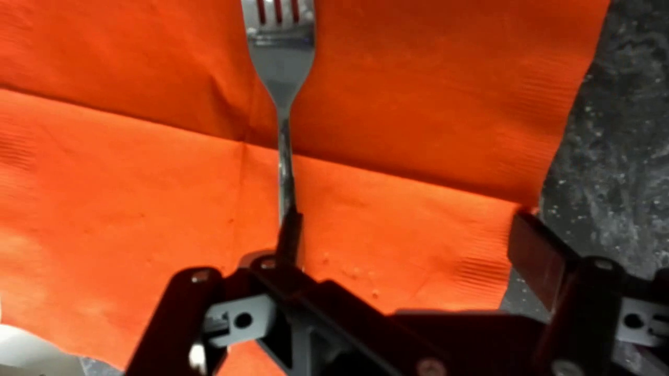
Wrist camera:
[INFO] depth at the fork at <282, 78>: 142 mm.
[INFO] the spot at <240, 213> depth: 163 mm.
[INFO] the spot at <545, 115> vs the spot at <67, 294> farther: The spot at <67, 294>.
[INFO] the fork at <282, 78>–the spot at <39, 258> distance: 142 mm.
